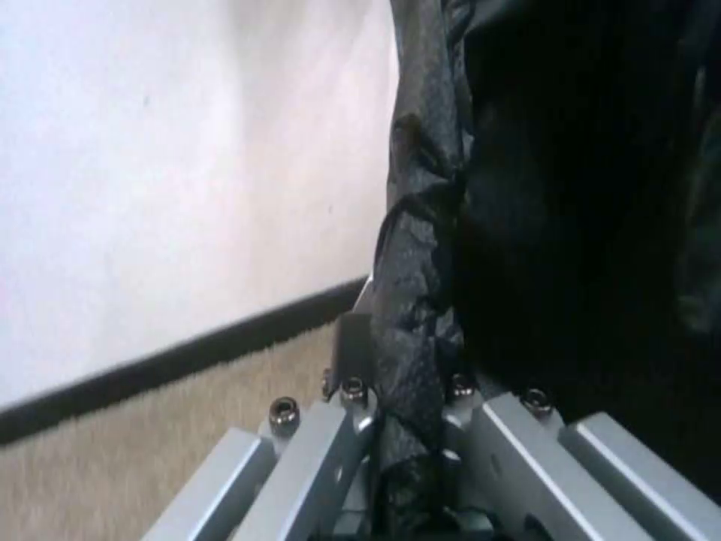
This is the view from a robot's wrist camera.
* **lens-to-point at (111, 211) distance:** 0.446 meters
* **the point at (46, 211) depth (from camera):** 0.418 meters
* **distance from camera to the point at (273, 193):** 0.512 meters
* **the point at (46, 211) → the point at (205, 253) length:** 0.177 meters
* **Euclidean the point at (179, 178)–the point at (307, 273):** 0.219 meters
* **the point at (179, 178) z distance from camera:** 0.457 meters
